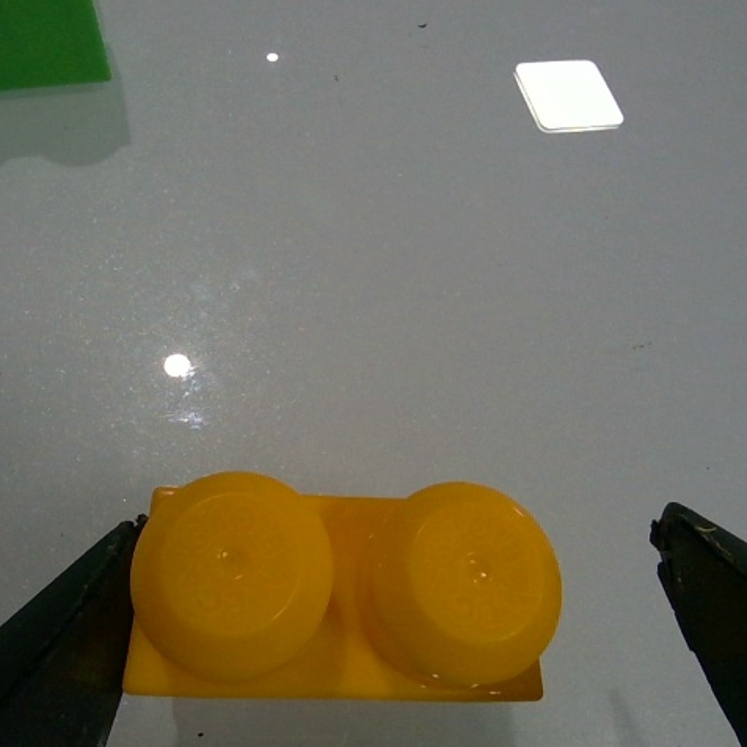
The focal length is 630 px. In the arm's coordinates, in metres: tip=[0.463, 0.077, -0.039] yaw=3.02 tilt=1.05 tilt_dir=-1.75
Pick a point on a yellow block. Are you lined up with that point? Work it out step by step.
Yellow block: pixel (336, 598)
Spot straight below the gripper: (384, 511)
Error right in the picture ≈ -0.009 m
Error up in the picture ≈ -0.015 m
Picture right, in the arm's axes = (cos(yaw), sin(yaw)) = (cos(3.02), sin(3.02)) = (-0.993, 0.121)
Picture up, in the arm's axes = (-sin(yaw), cos(yaw)) = (-0.121, -0.993)
Move = error right * picture right + error up * picture up = -0.009 * (-0.993, 0.121) + (-0.015) * (-0.121, -0.993) = (0.011, 0.014) m
New position = tip + move = (0.463, 0.077) + (0.011, 0.014) = (0.474, 0.091) m
Length of the move = sqrt(0.011^2 + 0.014^2) = 0.018 m
Lined up (within 0.02 m)? 0.018 < 0.02, so yes
